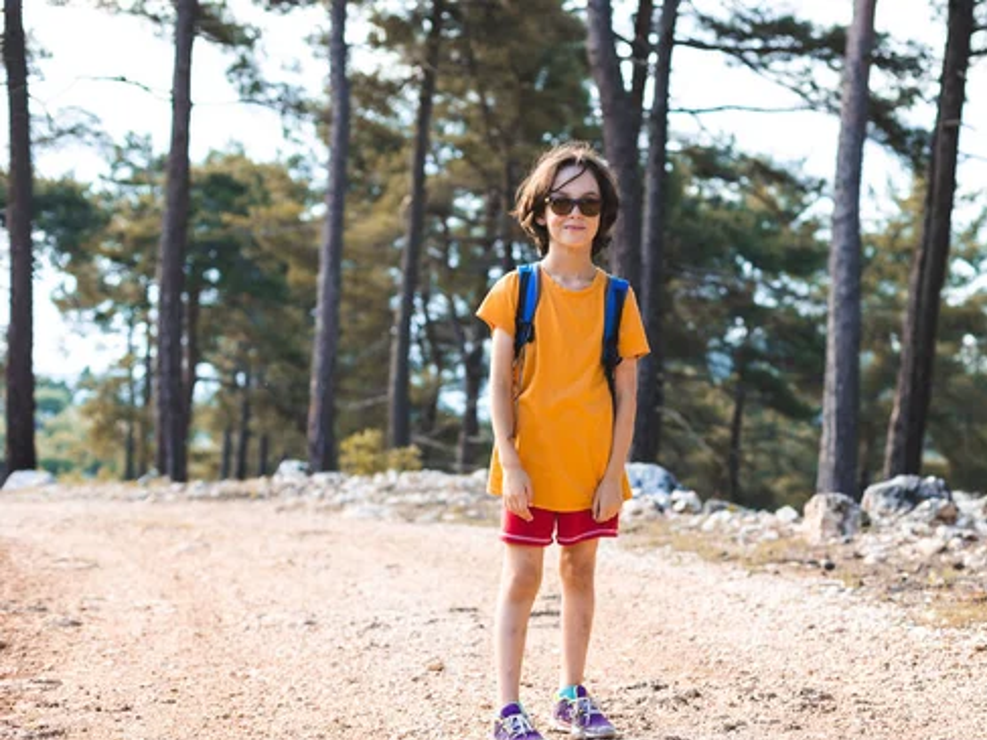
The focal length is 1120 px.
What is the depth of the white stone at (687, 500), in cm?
1050.4
